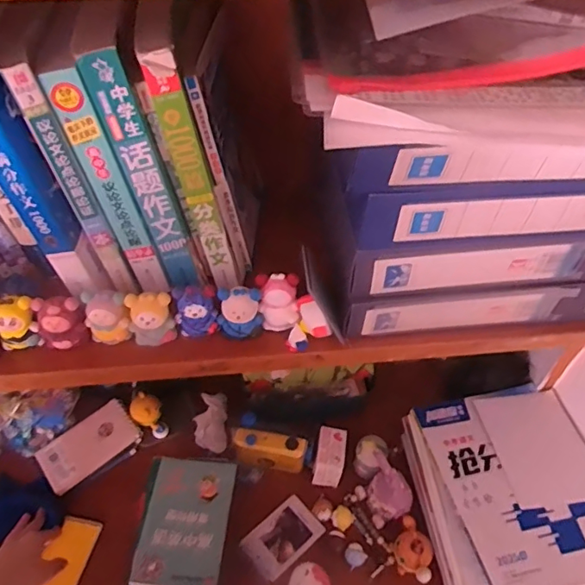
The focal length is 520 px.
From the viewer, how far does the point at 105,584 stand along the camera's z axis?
2.240ft

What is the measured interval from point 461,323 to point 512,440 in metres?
0.31

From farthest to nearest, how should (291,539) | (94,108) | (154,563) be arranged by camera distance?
(291,539), (154,563), (94,108)

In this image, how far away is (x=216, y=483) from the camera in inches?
26.14

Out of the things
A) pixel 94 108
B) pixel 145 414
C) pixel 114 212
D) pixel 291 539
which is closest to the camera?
pixel 94 108

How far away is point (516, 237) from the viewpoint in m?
0.40

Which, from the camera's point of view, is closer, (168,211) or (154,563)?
(168,211)

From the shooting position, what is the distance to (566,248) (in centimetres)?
41.8

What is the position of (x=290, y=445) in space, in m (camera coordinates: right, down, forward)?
(-0.003, 0.213, 0.723)

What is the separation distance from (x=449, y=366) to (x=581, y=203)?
0.45 metres

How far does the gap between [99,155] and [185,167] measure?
0.07 m

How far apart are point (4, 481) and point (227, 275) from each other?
1.777 ft

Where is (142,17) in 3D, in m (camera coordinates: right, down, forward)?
(-0.112, -0.206, 0.391)

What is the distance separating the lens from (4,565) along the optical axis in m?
0.60

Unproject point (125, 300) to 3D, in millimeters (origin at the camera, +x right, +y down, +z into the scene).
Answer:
(-145, 7, 452)

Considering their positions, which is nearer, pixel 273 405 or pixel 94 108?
pixel 94 108

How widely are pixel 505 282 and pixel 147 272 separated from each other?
1.060 ft

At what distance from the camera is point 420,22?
0.31 meters

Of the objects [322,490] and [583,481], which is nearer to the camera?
[583,481]

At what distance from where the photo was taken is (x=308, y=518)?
28.13 inches

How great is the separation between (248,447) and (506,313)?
40.7cm

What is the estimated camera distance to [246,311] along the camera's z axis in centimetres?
45.8

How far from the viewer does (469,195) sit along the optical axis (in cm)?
35.8
